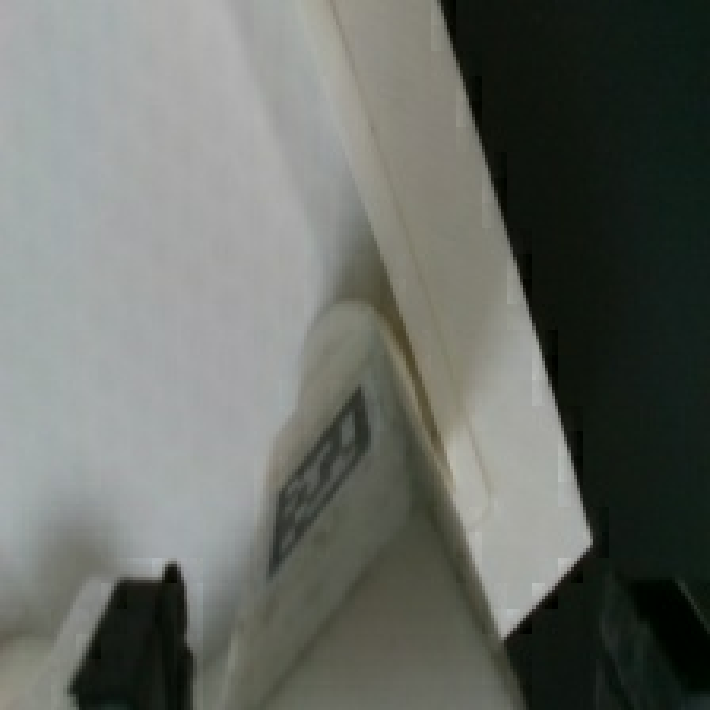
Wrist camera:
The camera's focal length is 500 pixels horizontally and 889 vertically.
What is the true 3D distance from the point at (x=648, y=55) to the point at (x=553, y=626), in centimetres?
10.2 cm.
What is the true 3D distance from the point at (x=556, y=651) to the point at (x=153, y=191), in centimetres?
14.8 cm.
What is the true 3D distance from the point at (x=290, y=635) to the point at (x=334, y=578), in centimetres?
0.7 cm.
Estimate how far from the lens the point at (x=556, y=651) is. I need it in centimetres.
16.7 cm.
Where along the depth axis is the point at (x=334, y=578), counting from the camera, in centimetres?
6.0 cm.
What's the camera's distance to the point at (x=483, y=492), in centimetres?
12.8 cm.
